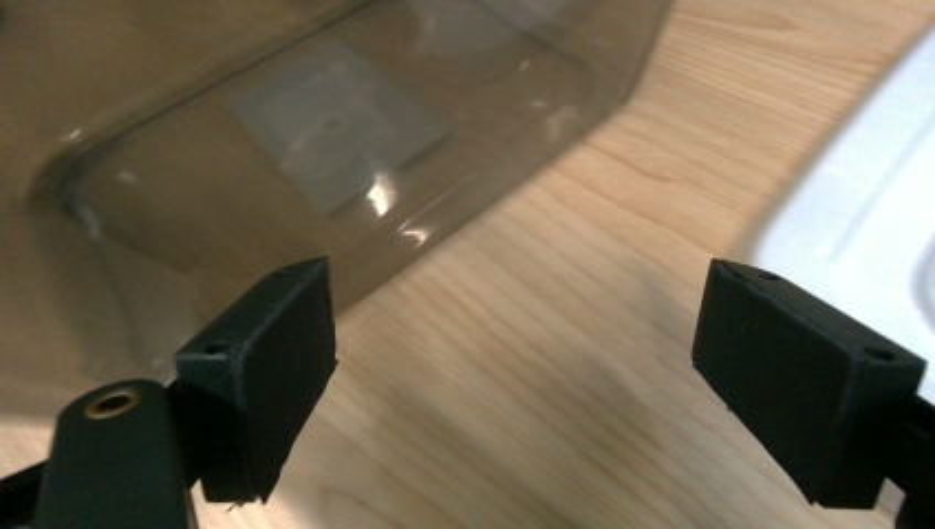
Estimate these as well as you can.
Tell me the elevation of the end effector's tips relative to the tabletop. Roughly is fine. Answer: Around 2 centimetres
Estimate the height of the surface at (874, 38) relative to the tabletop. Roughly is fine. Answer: Around 0 centimetres
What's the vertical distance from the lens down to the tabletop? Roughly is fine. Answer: Around 12 centimetres
